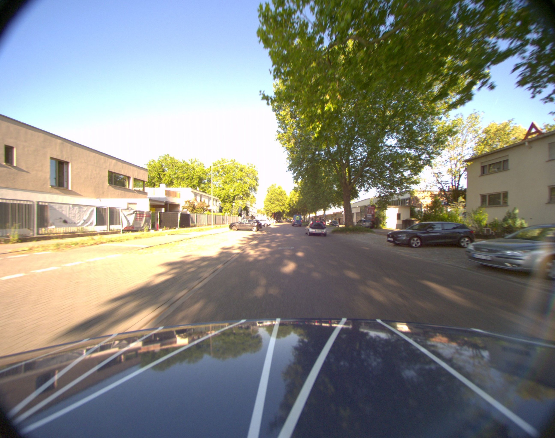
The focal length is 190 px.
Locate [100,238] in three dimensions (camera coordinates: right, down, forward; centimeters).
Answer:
(-1033, 103, 1133)

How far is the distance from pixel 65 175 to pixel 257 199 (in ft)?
148

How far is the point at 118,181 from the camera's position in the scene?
24.7 meters

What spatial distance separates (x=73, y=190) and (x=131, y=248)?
13081mm

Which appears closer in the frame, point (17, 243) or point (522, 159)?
point (17, 243)

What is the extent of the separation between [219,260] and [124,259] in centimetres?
352

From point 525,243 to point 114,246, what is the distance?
1576cm

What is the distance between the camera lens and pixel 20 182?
1320 cm

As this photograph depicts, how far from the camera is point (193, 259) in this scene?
25.8 ft

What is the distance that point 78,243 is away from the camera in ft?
32.1

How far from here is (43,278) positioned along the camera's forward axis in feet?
16.6

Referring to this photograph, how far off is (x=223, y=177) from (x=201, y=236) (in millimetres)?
42924

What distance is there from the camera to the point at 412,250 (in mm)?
9787

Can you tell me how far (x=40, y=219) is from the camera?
410 inches

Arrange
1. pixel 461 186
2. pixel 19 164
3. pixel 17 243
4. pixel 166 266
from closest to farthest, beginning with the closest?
pixel 166 266 < pixel 17 243 < pixel 19 164 < pixel 461 186

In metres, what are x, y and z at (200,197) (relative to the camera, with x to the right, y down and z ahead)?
(-16.89, -5.22, 42.06)

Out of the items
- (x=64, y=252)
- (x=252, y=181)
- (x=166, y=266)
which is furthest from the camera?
(x=252, y=181)

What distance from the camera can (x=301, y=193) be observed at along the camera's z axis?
49.7m

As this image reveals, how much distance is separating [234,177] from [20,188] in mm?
46148

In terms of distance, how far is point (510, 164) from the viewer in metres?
17.2

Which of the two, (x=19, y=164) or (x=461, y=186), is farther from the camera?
(x=461, y=186)

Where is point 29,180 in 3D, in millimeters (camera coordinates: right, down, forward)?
(-17485, -2839, 13678)
